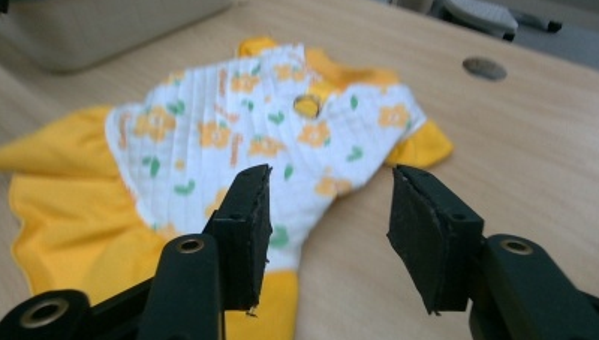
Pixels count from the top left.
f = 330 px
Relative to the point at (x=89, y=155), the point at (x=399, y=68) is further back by 5.1 inches.
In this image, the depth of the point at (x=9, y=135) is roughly 10.9 inches.
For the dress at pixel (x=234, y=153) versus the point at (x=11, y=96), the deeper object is the point at (x=11, y=96).
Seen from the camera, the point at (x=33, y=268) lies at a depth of 7.7 inches.
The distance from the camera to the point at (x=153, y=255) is 7.6 inches.
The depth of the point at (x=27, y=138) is 9.3 inches.
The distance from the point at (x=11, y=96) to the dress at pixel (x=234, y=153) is 9.4 inches.
